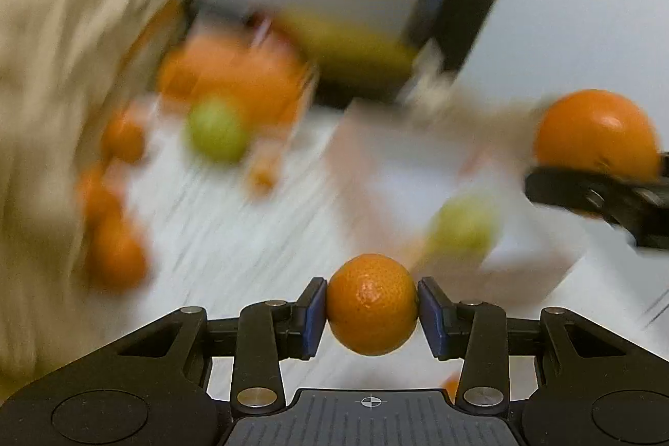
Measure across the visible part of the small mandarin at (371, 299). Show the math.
Real size ≈ 4.0 cm
Opposite edges: (371, 254), (371, 356)
Size in pixels = 356 - 254 = 102 px
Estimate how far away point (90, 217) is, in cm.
21.6
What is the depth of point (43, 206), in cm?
12.7
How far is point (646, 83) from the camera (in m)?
0.58
